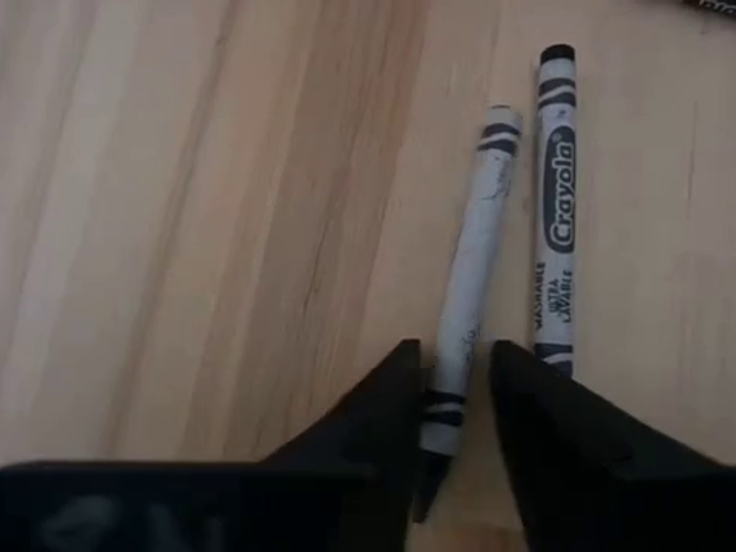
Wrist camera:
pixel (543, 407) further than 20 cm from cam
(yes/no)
no
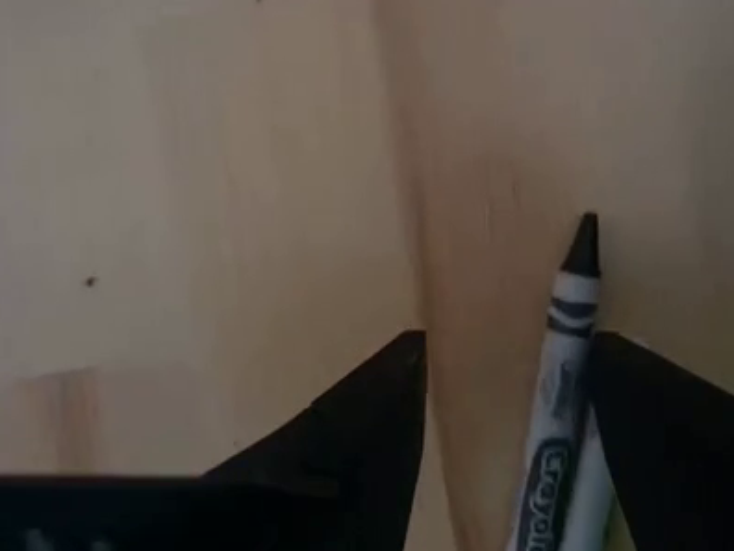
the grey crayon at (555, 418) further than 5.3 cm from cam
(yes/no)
yes
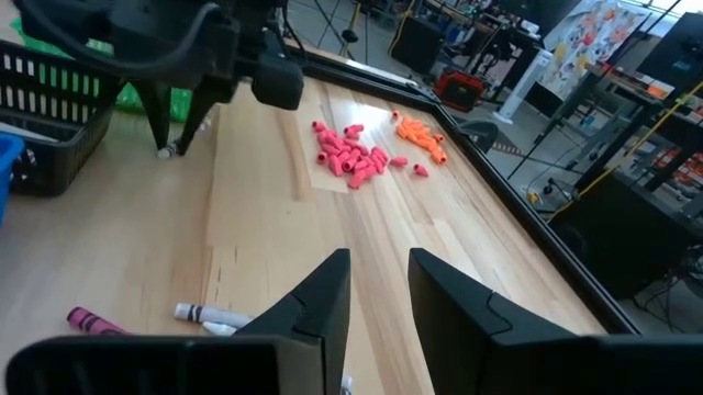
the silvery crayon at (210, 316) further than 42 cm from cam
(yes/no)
no
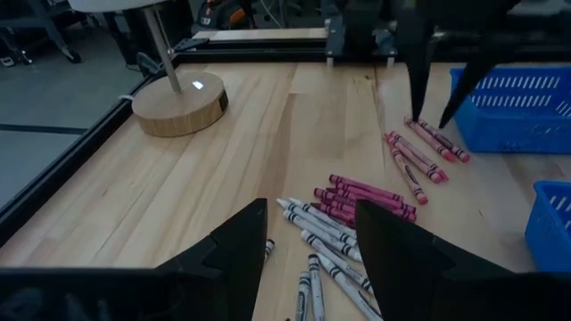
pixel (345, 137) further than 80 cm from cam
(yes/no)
no
